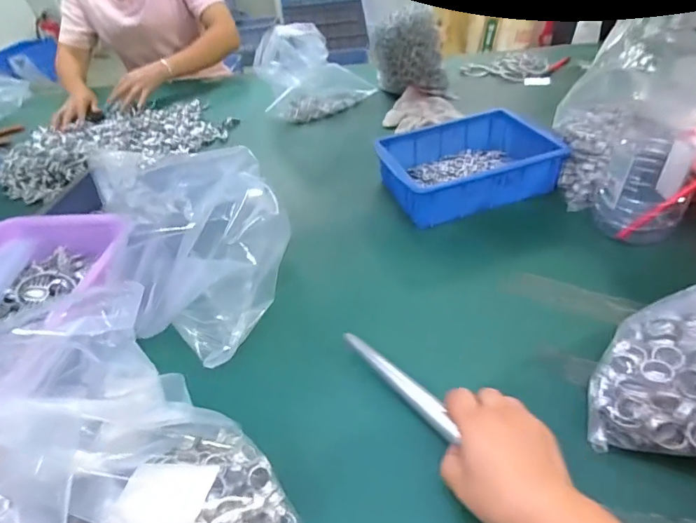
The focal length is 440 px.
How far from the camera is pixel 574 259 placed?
1.854 feet

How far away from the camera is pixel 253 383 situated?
0.455m

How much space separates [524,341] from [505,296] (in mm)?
67

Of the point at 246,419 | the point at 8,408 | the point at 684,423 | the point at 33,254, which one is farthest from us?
the point at 33,254

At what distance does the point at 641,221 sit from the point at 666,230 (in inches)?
1.40

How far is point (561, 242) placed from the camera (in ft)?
1.928

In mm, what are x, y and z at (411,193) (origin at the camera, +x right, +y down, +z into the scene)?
(88, -94, 617)

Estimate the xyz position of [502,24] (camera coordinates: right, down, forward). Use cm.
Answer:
(73.3, -112.6, 210.0)

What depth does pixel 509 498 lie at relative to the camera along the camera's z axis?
28.8 cm

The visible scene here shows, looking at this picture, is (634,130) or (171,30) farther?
(171,30)

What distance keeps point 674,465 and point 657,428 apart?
48 mm

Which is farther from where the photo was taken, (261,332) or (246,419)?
(261,332)

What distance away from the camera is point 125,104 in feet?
3.446

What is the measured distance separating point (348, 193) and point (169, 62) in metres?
0.683

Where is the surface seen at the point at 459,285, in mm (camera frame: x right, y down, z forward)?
(137, 30, 544)

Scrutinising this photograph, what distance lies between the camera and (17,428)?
27.6 cm

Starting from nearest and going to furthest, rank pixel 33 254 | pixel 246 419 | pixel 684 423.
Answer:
pixel 684 423 < pixel 246 419 < pixel 33 254

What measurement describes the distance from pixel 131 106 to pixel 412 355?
950 mm

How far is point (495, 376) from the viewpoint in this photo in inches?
17.84

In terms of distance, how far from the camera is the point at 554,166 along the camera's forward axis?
63.1 cm

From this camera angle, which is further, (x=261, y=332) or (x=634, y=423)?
(x=261, y=332)

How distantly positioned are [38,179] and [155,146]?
0.726 ft

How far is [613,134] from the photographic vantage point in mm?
613
